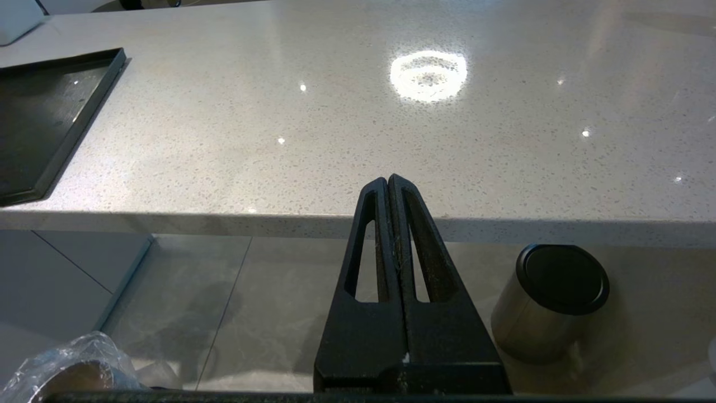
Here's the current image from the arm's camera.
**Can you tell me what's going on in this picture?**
A black gripper points toward a pale speckled countertop with a dark tray on its left, while a metallic cylinder with a black top and something wrapped in clear plastic sit below the counter.

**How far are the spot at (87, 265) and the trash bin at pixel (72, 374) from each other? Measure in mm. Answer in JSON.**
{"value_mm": 345}

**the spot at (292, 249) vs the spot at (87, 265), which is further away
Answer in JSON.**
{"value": "spot at (292, 249)"}

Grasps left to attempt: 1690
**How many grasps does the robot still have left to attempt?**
It has 1690 grasps left to attempt.

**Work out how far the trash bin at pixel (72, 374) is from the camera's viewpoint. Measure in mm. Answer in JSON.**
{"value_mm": 813}

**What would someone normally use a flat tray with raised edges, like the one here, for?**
It is normally used for holding or carrying things.

